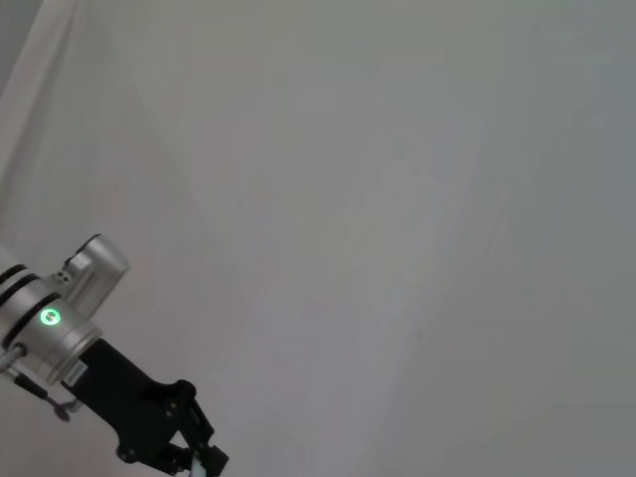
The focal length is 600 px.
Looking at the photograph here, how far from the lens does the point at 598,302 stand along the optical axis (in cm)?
49.7

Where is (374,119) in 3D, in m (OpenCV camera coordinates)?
(0.059, -0.143, 0.718)

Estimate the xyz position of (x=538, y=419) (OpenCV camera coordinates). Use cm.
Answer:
(17.4, 14.7, 49.6)

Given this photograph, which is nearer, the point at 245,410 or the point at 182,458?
the point at 182,458

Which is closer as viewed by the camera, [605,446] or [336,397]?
[605,446]

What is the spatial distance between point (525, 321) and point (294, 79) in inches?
18.93

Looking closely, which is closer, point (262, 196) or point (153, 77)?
point (262, 196)

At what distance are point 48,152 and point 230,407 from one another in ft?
2.930

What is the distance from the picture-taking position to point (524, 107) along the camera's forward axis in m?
0.595

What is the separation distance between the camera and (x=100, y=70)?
1.301 metres

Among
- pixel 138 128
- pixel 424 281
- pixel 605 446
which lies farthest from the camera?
pixel 138 128

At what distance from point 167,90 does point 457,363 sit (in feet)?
2.479

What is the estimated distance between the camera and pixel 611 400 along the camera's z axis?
467 millimetres

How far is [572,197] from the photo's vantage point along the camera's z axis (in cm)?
53.8

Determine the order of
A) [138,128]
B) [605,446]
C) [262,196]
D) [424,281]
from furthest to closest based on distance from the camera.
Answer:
[138,128] > [262,196] > [424,281] > [605,446]

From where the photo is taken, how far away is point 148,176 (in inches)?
40.42

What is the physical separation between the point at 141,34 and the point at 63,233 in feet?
1.402

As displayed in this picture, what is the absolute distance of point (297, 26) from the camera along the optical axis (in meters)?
0.872

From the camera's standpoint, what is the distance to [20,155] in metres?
1.470

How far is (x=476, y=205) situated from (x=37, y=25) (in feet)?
5.151

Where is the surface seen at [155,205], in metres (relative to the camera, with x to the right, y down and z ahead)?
(-0.276, -0.057, 0.983)

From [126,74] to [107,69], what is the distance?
98 mm

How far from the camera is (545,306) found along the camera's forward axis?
52.3 cm
